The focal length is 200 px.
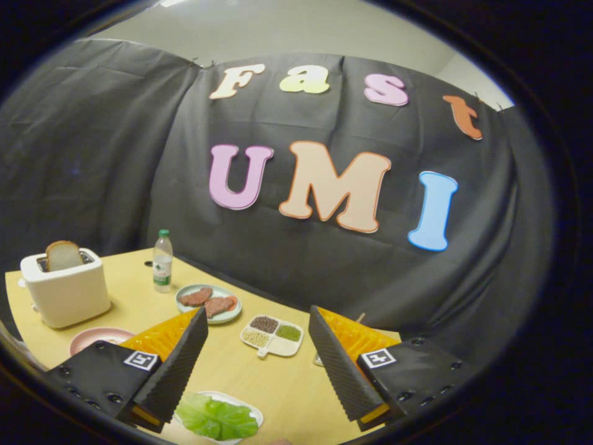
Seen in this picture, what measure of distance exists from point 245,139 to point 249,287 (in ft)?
2.295

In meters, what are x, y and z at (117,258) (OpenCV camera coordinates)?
(-0.739, 0.166, 0.585)

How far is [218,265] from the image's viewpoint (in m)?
0.826

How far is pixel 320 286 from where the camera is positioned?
69.6 cm

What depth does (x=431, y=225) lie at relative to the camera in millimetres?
573

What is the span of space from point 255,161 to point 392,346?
2.515 ft

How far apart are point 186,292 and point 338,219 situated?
1.860 feet

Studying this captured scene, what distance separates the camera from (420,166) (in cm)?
57.3

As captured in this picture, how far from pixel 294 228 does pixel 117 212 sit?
0.880 metres

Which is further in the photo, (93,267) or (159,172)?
(159,172)

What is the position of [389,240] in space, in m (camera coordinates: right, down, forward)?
(0.309, 0.062, 0.618)

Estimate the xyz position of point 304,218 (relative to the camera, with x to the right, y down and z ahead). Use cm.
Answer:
(2.7, -1.6, 69.8)

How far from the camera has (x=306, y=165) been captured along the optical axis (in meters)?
0.677

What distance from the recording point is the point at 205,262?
2.768ft

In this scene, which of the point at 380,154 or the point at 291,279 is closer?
the point at 380,154

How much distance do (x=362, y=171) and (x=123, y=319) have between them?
0.858 metres

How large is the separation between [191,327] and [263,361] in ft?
1.312

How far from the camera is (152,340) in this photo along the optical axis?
0.224 ft

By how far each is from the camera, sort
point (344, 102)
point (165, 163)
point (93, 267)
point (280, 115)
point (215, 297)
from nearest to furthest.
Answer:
point (93, 267), point (215, 297), point (344, 102), point (280, 115), point (165, 163)

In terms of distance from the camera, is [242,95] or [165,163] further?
[165,163]

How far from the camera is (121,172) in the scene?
2.283ft

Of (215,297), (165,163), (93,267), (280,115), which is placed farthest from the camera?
(165,163)

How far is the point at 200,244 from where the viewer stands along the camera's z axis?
84.6cm
